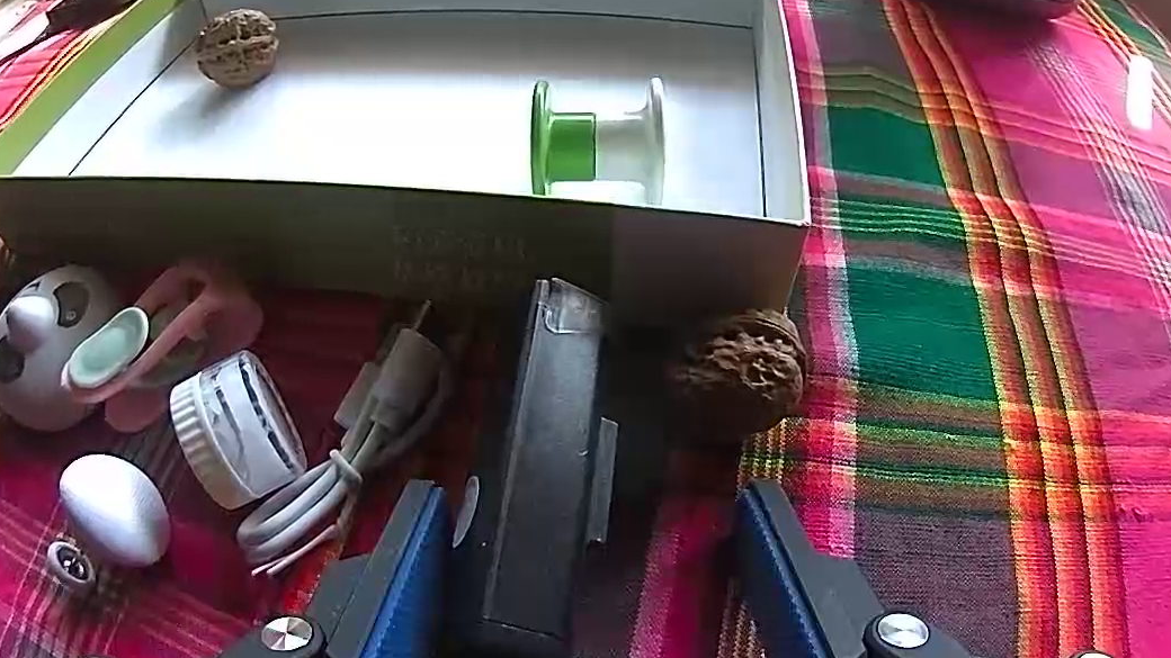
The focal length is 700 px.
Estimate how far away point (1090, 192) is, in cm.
18.8
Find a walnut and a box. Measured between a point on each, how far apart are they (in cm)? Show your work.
Walnut: at (738, 369), depth ≈ 12.0 cm
Box: at (113, 156), depth ≈ 20.3 cm
Gap across the image ≈ 20.9 cm
Depth gap = 20.3 − 12.0 = 8.3 cm
Total distance = √(gap across the image² + depth gap²) = √(20.9² + 8.3²) = 22.5 cm
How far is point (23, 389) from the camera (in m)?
0.13
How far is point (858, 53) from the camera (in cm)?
23.3
